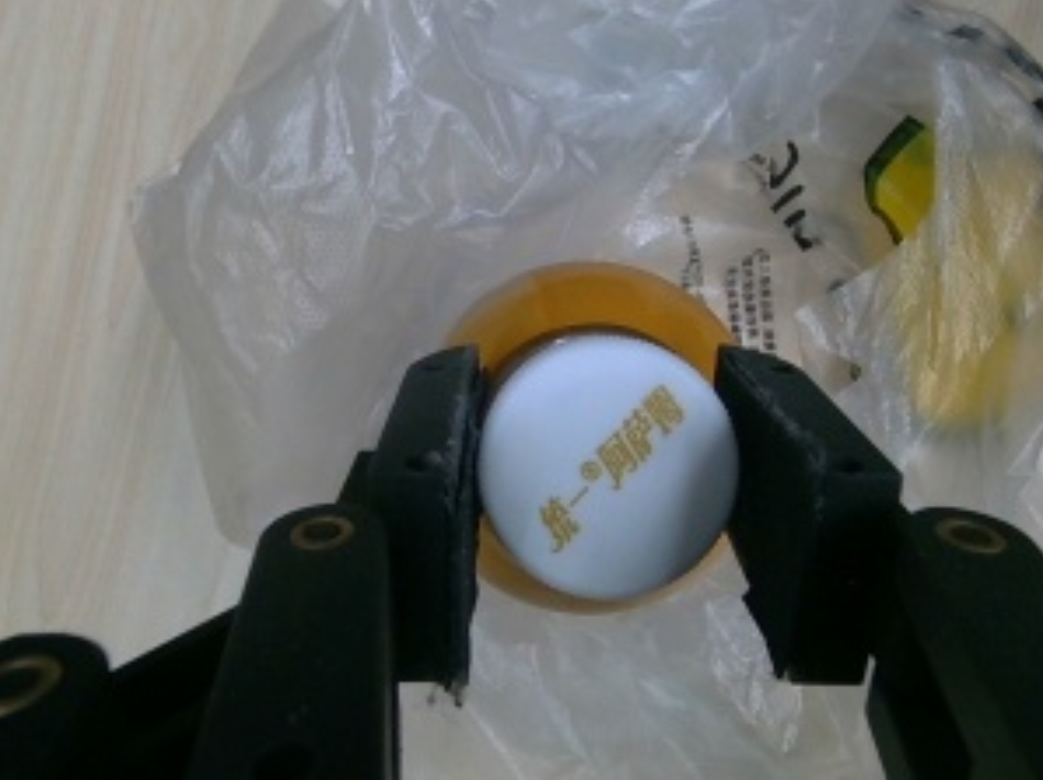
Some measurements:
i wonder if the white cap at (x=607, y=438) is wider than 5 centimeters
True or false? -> False
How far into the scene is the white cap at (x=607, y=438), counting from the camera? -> 69 millimeters
